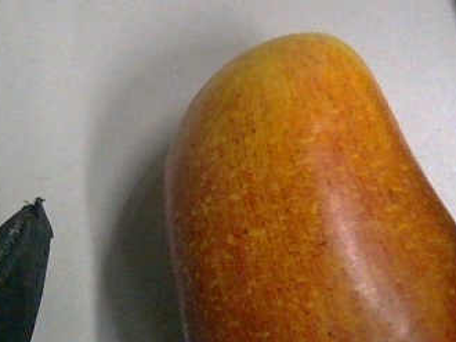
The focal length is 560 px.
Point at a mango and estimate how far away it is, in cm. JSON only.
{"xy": [329, 241], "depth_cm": 8.9}
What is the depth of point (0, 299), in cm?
8.1
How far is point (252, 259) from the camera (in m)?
0.091
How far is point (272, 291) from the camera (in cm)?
8.8
